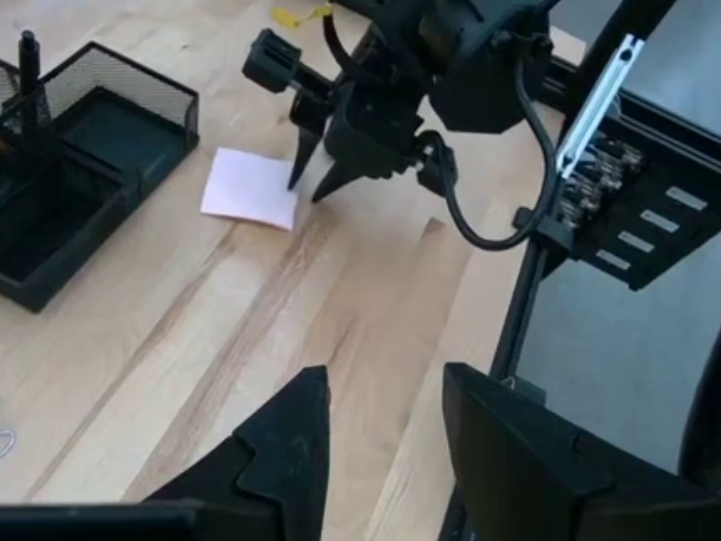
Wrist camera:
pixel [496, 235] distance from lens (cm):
51
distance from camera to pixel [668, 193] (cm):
66
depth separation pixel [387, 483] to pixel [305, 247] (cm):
9
